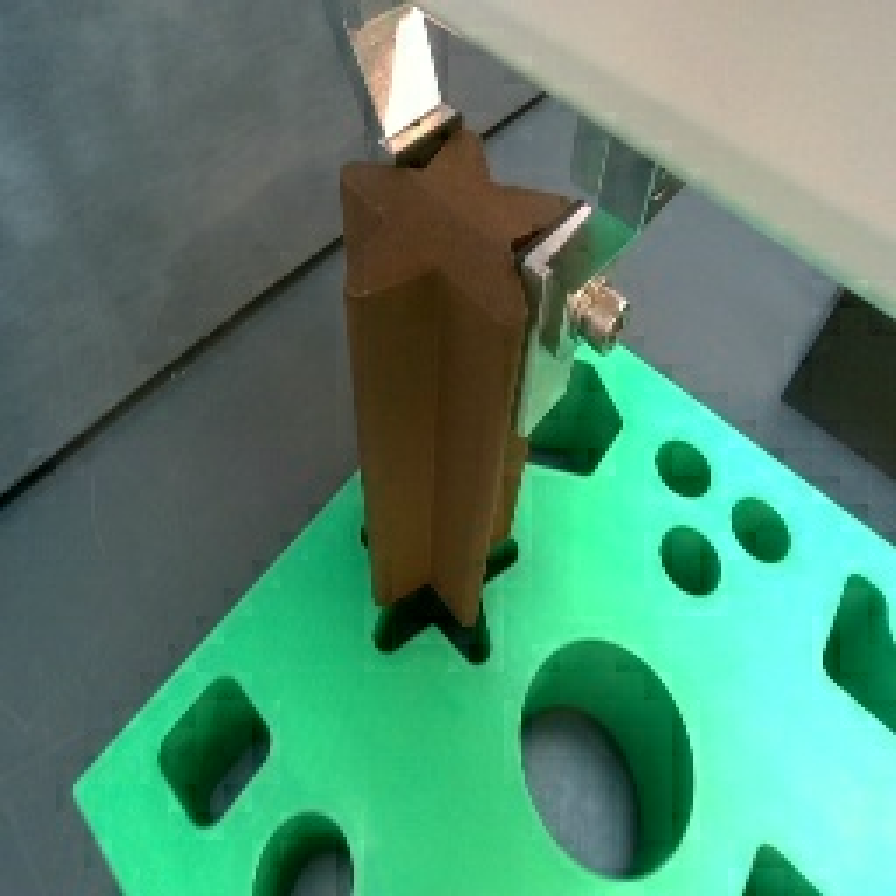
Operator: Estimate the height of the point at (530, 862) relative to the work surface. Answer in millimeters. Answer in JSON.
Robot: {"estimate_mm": 47}
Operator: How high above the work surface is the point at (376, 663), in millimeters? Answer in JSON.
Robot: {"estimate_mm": 47}
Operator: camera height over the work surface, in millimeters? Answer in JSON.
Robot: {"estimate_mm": 216}
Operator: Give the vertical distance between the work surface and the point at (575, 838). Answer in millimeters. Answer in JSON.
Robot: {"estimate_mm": 0}
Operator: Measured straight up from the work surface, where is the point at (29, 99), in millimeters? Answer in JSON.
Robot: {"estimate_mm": 90}
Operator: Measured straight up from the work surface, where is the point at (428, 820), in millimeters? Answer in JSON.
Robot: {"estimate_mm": 47}
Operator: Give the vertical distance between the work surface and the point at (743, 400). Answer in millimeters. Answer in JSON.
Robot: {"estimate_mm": 0}
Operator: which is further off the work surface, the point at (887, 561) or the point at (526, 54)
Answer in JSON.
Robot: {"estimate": "point at (526, 54)"}
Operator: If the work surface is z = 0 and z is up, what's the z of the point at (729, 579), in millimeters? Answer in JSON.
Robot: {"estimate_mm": 48}
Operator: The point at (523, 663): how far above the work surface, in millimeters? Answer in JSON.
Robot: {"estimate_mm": 47}
